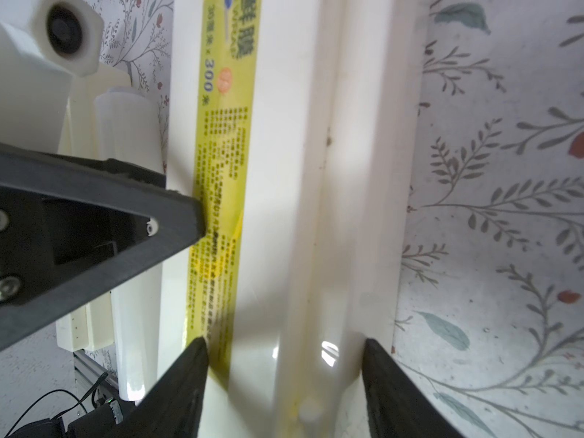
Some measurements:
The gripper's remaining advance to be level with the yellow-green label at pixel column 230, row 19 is 5 centimeters.
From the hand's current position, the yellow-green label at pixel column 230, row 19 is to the left.
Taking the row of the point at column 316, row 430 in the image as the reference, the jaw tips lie above it.
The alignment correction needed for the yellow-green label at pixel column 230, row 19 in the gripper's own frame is 2 centimeters to the left and 11 centimeters up.
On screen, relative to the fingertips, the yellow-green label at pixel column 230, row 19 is higher.
